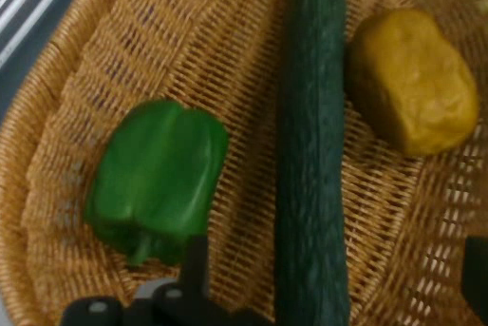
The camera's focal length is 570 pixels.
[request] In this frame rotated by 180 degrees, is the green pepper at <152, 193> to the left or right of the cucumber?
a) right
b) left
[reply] a
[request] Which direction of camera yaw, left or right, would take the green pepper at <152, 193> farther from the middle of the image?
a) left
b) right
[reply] b
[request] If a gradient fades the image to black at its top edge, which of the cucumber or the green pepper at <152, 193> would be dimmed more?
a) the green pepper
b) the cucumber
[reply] a
